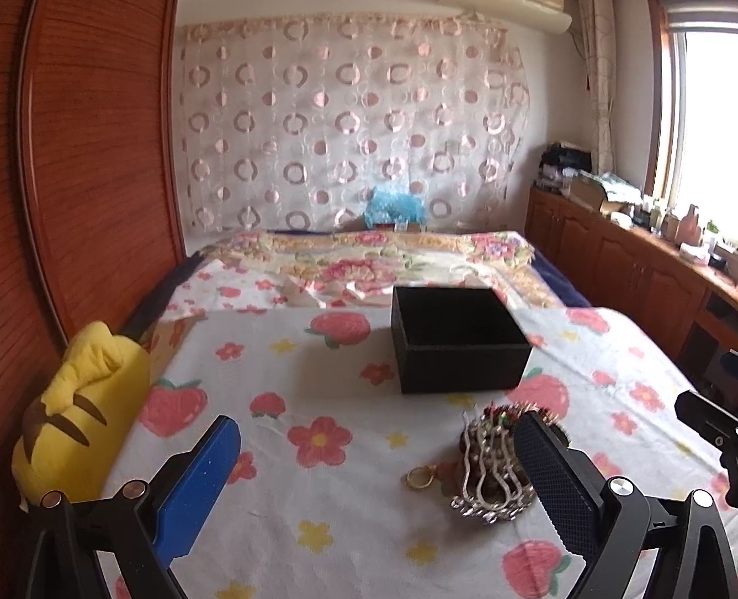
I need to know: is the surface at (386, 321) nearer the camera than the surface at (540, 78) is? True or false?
true
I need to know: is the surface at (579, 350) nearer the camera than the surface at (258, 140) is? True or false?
true
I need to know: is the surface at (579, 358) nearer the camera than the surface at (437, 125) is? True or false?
true
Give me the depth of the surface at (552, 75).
1.74 meters
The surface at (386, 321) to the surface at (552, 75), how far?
2.42 meters
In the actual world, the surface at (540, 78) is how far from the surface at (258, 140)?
1.93 meters
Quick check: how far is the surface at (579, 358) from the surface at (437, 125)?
1.96 meters
